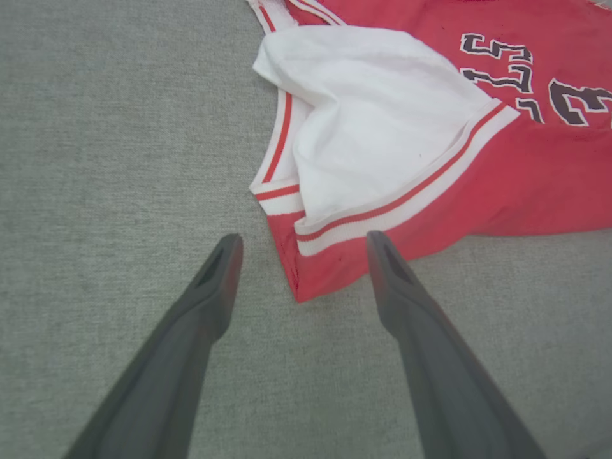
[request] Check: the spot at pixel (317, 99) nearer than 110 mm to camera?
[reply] No.
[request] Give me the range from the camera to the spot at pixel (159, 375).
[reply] 63 mm.
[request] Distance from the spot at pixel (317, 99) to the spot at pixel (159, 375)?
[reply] 150 mm.
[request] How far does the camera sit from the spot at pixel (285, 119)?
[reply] 174 mm.
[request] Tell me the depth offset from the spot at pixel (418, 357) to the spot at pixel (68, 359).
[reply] 65 mm.
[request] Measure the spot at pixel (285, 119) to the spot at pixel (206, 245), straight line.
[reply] 81 mm.
